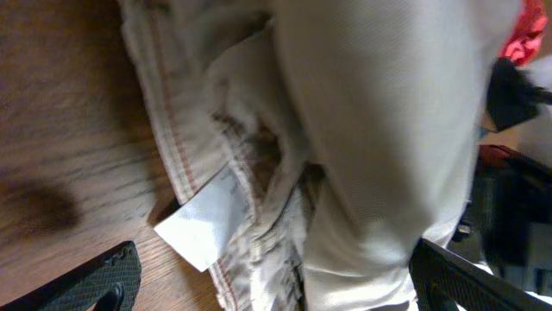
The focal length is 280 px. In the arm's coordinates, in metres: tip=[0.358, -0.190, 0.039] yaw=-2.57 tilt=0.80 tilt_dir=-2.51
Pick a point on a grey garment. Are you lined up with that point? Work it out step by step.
Grey garment: at (385, 60)
Where the gripper would land if it went straight down: (197, 200)
Offset right in the picture: about 0.023 m
Offset up in the picture: about 0.063 m
Picture right, in the arm's axes = (cos(yaw), sin(yaw)) = (cos(-2.57), sin(-2.57)) = (-0.841, -0.541)
Picture up, in the arm's axes = (-sin(yaw), cos(yaw)) = (0.541, -0.841)
Move = offset right * picture right + offset up * picture up = 0.023 * (-0.841, -0.541) + 0.063 * (0.541, -0.841) = (0.015, -0.065) m
Goal = tip + move = (0.358, -0.190) + (0.015, -0.065) = (0.373, -0.255) m
Length of the move = sqrt(0.015^2 + (-0.065)^2) = 0.067 m
Lined up (within 0.02 m)? 0.067 >= 0.02, so no
